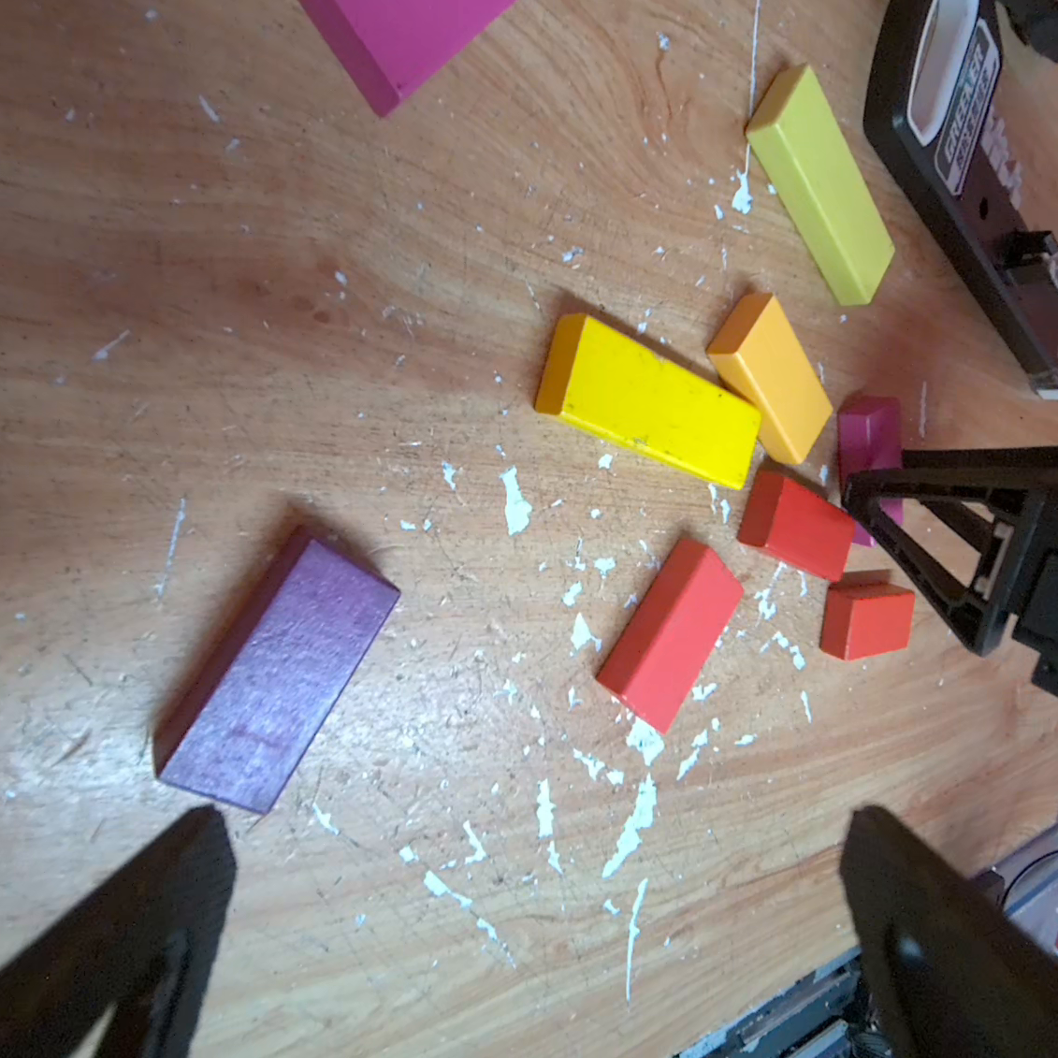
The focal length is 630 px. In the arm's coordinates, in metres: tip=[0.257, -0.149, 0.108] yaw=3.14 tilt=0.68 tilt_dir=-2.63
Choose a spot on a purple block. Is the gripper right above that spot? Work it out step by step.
Purple block: pixel (276, 675)
Where the gripper would land: (355, 657)
Error right in the image ≈ -0.019 m
Error up in the image ≈ 0.000 m
Image right, in the arm's axes = (cos(yaw), sin(yaw)) = (cos(3.14), sin(3.14)) = (-1.000, 0.002)
Image up, in the arm's axes = (-sin(yaw), cos(yaw)) = (-0.002, -1.000)
Move = error right × image right + error up × image up = -0.019 × (-1.000, 0.002) + 0.000 × (-0.002, -1.000) = (0.019, 0.000) m
Target = tip + move = (0.257, -0.149) + (0.019, 0.000) = (0.276, -0.149) m
Length of the move = √(0.019² + 0.000²) = 0.019 m
Lined up (within 0.02 m)? 0.019 < 0.02, so yes
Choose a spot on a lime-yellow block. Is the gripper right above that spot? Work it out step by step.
Lime-yellow block: pixel (820, 186)
Where the gripper would land: (355, 657)
Error right in the image ≈ 0.183 m
Error up in the image ≈ 0.130 m
Image right, in the arm's axes = (cos(yaw), sin(yaw)) = (cos(3.14), sin(3.14)) = (-1.000, 0.002)
Image up, in the arm's axes = (-sin(yaw), cos(yaw)) = (-0.002, -1.000)
Move = error right × image right + error up × image up = 0.183 × (-1.000, 0.002) + 0.130 × (-0.002, -1.000) = (-0.183, -0.130) m
Target = tip + move = (0.257, -0.149) + (-0.183, -0.130) = (0.074, -0.279) m
Length of the move = √((-0.183)² + (-0.130)²) = 0.224 m
Lined up (within 0.02 m)? 0.224 ≥ 0.02, so no
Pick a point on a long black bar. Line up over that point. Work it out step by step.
Long black bar: pixel (957, 182)
Where the gripper would land: (355, 657)
Error right in the image ≈ 0.289 m
Error up in the image ≈ 0.147 m
Image right, in the arm's axes = (cos(yaw), sin(yaw)) = (cos(3.14), sin(3.14)) = (-1.000, 0.002)
Image up, in the arm's axes = (-sin(yaw), cos(yaw)) = (-0.002, -1.000)
Move = error right × image right + error up × image up = 0.289 × (-1.000, 0.002) + 0.147 × (-0.002, -1.000) = (-0.289, -0.146) m
Target = tip + move = (0.257, -0.149) + (-0.289, -0.146) = (-0.032, -0.295) m
Length of the move = √((-0.289)² + (-0.146)²) = 0.324 m
Lined up to begin with (within 0.02 m)? 0.324 ≥ 0.02, so no
